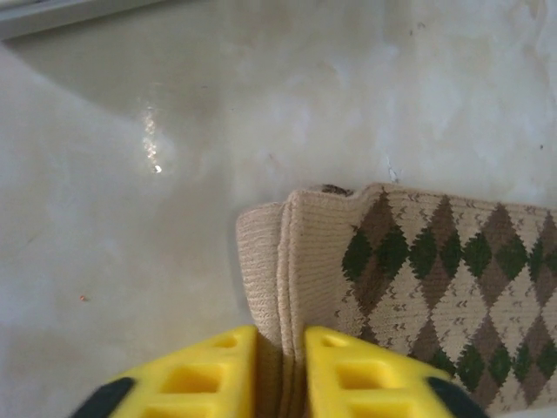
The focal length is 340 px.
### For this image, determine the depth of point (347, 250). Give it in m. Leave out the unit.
0.104

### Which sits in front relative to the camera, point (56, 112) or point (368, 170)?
point (56, 112)

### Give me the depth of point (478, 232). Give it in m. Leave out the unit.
0.123

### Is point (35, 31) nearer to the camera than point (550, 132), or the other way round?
point (35, 31)

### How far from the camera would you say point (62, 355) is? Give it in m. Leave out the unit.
0.084

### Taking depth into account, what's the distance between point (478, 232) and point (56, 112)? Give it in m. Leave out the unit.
0.137

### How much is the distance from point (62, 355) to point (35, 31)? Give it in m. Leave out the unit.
0.079

